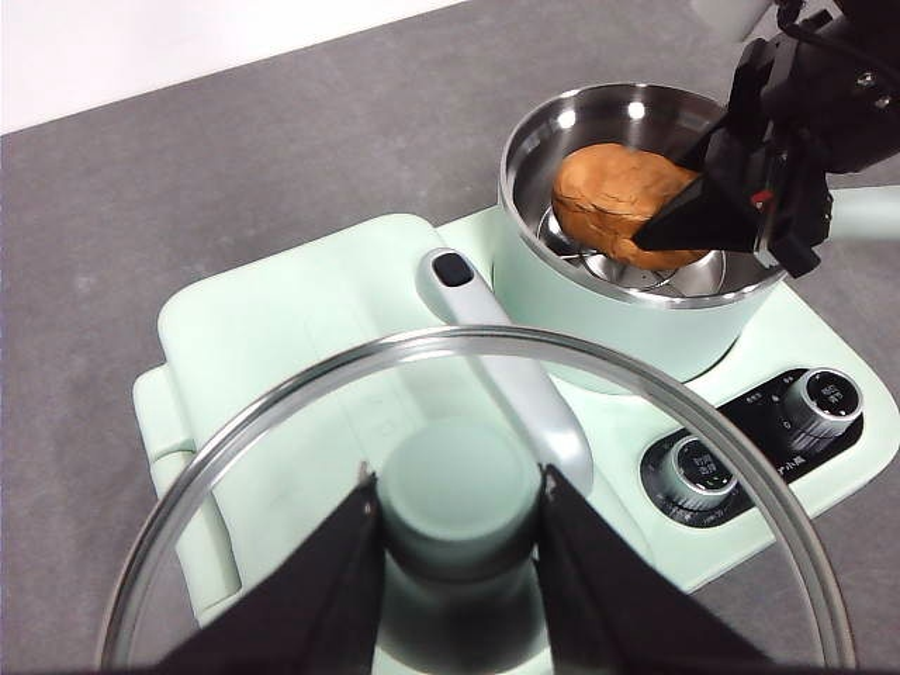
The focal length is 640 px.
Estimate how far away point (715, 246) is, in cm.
31.9
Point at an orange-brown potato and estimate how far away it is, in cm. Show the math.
Pixel: (611, 186)
Endpoints: (616, 257), (652, 154)
Apparent size = sqrt((652 - 616)^2 + (257 - 154)^2) = 109 px
Real size ≈ 6.0 cm
Distance from the camera = focal length * real size / apparent size = 640 * 6.0 / 109 = 35.2 cm
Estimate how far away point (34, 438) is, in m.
0.394
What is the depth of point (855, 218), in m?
0.354
